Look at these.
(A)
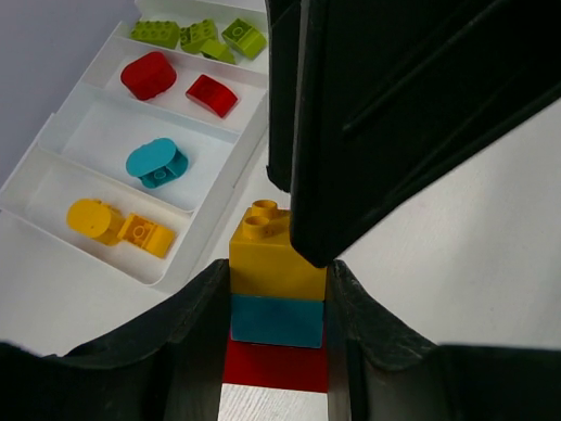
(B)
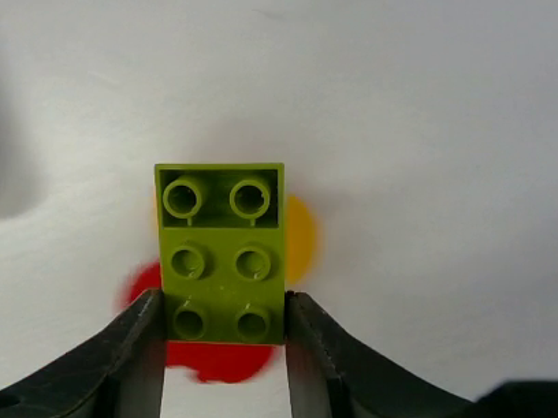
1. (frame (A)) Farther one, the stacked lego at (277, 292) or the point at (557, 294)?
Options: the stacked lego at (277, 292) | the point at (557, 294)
the point at (557, 294)
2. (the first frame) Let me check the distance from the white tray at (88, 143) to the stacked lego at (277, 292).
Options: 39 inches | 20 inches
20 inches
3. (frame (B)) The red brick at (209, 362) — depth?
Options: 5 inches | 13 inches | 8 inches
8 inches
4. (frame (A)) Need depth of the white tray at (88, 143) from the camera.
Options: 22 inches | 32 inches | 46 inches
22 inches
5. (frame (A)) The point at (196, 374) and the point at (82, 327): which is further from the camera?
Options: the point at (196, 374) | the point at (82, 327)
the point at (82, 327)
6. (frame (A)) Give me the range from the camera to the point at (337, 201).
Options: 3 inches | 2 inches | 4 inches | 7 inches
4 inches
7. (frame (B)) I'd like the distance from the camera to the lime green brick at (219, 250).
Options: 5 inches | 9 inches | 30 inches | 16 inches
5 inches
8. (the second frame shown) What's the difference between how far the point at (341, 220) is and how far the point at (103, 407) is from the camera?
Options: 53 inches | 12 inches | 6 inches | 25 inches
6 inches
